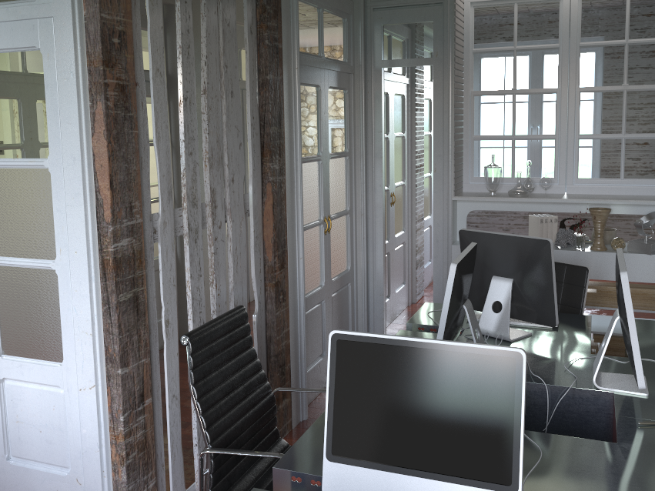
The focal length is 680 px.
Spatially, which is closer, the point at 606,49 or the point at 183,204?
the point at 183,204

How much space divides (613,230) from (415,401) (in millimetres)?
3692

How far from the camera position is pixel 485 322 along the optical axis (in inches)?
126

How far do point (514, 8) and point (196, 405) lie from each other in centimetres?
376

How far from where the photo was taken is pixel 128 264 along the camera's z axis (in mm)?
2490

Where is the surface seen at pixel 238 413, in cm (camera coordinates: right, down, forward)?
(-33, 62, 255)

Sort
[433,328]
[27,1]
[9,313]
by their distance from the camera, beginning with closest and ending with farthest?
[27,1] < [9,313] < [433,328]

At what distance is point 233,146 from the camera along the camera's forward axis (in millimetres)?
3247

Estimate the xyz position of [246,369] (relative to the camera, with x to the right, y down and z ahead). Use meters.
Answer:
(-0.32, 0.48, 2.68)

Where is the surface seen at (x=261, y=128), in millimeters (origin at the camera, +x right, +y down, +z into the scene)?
(-345, -612, 3523)

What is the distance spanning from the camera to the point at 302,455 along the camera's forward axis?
212 cm

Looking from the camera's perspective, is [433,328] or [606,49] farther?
[606,49]

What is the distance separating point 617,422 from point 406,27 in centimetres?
330

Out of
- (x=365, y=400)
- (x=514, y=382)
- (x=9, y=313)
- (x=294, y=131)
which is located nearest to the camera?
(x=514, y=382)

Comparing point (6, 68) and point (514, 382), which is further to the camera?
point (6, 68)

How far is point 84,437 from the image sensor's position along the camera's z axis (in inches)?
116

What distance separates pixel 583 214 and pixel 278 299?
5535 millimetres

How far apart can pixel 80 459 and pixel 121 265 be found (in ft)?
3.50

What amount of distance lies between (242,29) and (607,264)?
386cm

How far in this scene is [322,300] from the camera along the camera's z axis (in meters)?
4.46

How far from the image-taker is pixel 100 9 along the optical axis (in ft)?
7.42

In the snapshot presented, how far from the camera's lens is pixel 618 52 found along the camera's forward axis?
4613mm

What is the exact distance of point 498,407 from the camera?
160 cm
